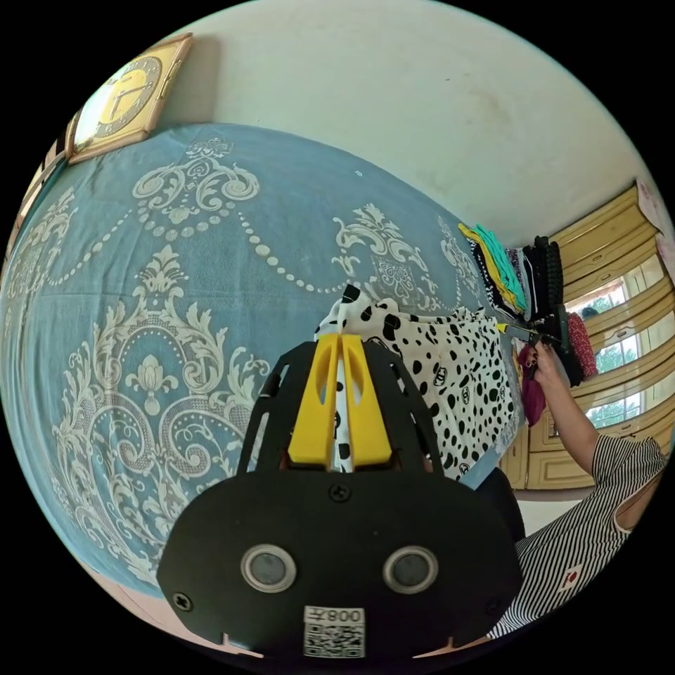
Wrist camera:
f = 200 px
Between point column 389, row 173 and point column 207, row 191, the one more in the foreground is point column 207, row 191.
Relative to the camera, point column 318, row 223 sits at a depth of 38.8cm.
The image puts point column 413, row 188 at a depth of 72.0cm.
